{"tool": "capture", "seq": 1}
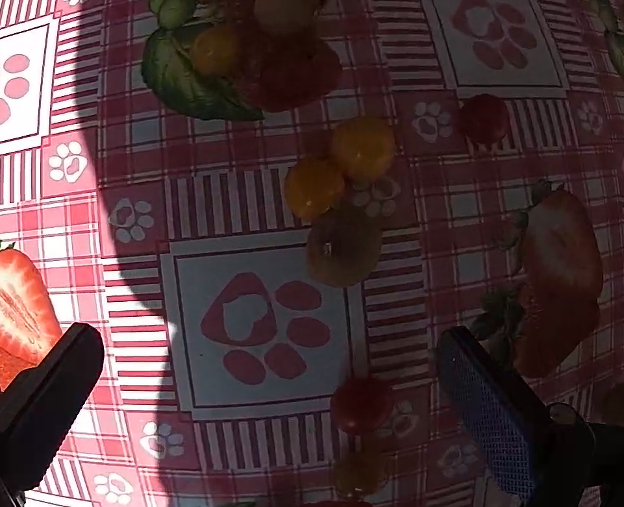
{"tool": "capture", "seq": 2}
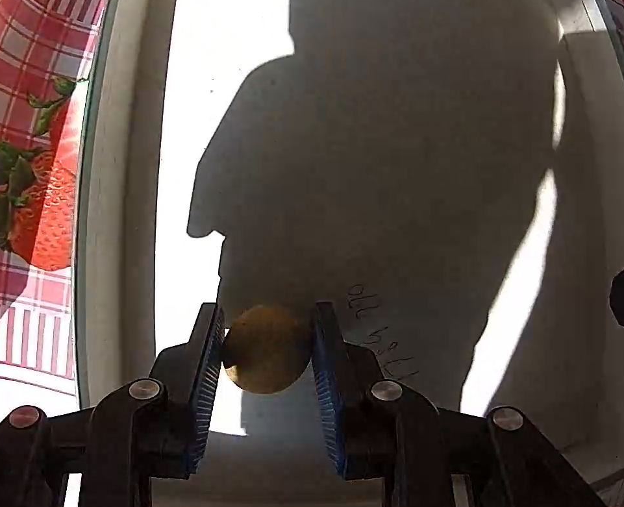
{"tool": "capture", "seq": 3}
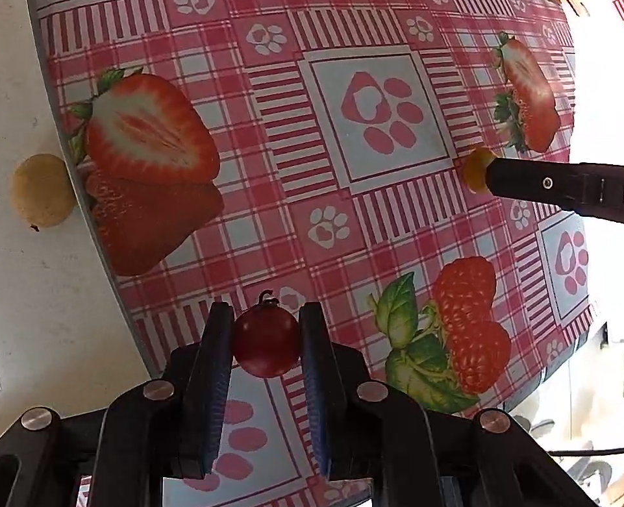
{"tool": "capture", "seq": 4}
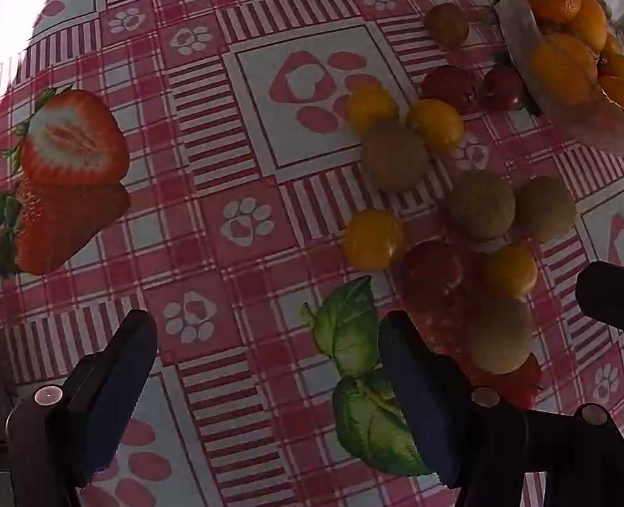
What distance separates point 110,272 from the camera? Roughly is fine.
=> 5 in
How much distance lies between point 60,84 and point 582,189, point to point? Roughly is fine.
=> 10 in
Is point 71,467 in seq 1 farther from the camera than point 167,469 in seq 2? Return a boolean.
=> true
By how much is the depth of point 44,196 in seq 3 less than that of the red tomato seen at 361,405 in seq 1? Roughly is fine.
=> 1 in
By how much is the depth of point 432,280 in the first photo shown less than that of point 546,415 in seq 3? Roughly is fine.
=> 33 in
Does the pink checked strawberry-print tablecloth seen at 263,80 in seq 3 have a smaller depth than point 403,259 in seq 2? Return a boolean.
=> false
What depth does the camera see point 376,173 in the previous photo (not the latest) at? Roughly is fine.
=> 7 in
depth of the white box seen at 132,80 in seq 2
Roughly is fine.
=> 5 in
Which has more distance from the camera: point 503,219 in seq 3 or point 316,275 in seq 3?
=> point 503,219 in seq 3
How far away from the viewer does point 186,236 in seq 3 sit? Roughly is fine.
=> 6 in
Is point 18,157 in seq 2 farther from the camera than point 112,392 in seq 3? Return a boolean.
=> false
